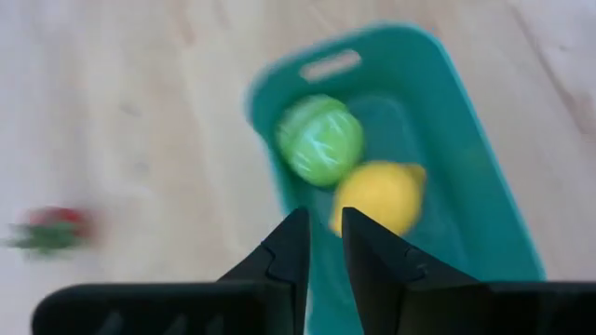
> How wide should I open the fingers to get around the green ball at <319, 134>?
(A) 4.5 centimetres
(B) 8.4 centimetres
(A)
